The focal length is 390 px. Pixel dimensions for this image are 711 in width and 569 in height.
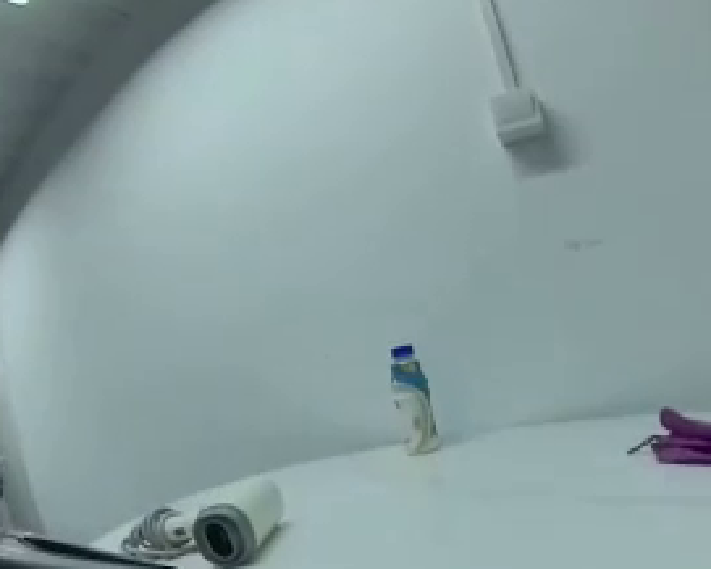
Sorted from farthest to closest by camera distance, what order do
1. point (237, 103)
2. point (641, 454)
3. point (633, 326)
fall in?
point (237, 103)
point (633, 326)
point (641, 454)

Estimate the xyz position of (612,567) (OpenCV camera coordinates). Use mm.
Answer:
(180, 201, 195)

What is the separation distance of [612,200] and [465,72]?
0.409 m

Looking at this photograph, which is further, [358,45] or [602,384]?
[358,45]

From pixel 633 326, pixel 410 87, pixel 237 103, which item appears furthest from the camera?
pixel 237 103

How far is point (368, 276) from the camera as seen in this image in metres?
0.877

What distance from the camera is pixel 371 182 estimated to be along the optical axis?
0.896 metres

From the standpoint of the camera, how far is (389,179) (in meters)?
0.873

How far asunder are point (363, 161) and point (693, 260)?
70.1 centimetres

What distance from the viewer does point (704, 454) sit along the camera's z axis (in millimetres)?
300

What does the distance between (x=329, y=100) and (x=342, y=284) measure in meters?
0.439

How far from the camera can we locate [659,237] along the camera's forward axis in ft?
1.915

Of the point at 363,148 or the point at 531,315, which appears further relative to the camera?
the point at 363,148

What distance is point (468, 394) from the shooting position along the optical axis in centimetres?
73.8

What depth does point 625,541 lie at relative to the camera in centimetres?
22.1

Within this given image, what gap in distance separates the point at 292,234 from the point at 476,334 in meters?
0.493

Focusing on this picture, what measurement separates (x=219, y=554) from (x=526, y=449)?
45.6 cm

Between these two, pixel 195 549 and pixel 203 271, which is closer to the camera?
pixel 195 549

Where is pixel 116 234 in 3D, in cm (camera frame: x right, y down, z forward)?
(-75.2, -18.1, 126.6)

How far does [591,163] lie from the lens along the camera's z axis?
2.169ft

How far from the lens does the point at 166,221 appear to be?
1183 mm

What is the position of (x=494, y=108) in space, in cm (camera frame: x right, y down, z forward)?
(24.4, -34.5, 72.8)

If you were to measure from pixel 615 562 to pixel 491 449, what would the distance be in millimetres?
391
